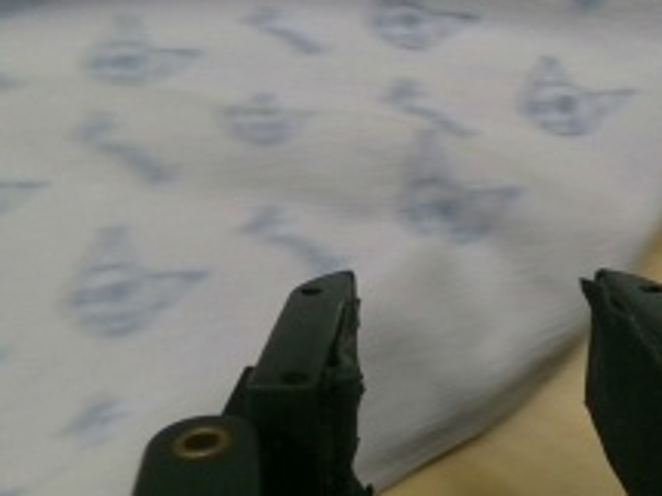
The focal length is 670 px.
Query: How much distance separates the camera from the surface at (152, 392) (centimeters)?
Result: 16.1cm
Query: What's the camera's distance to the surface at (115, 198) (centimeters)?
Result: 18.8cm
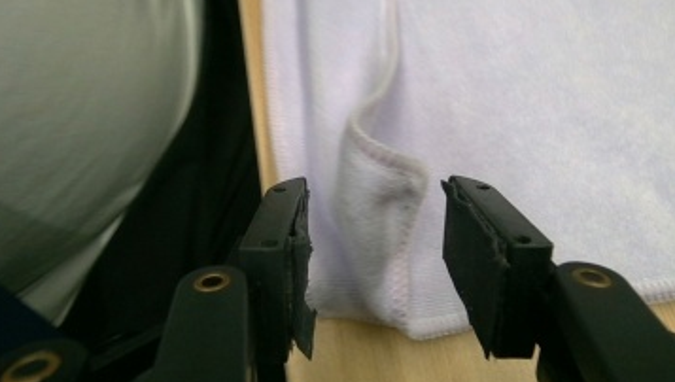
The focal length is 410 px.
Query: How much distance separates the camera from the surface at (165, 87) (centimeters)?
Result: 23.6cm
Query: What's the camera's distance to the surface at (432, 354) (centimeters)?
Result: 16.3cm
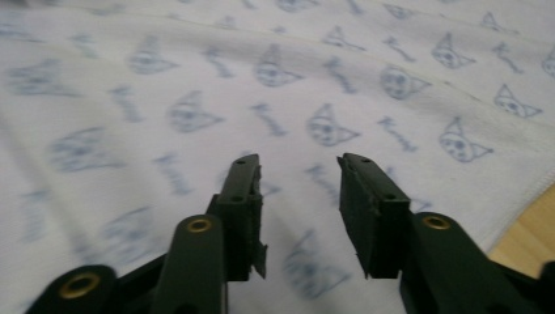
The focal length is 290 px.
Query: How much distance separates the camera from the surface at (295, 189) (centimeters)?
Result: 16.0cm
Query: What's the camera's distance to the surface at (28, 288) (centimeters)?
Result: 12.5cm
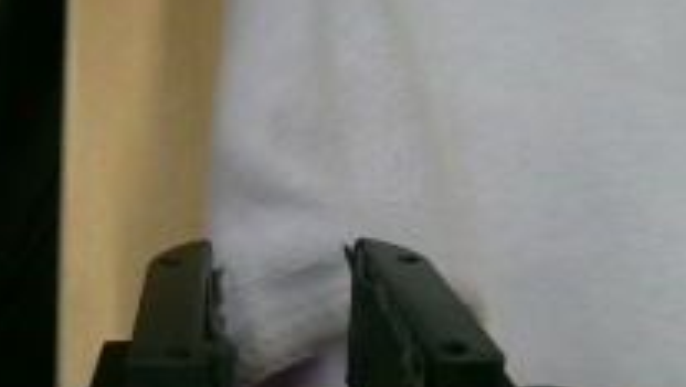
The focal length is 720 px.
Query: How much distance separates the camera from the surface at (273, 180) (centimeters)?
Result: 16.2cm
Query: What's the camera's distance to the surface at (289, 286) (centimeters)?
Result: 13.9cm
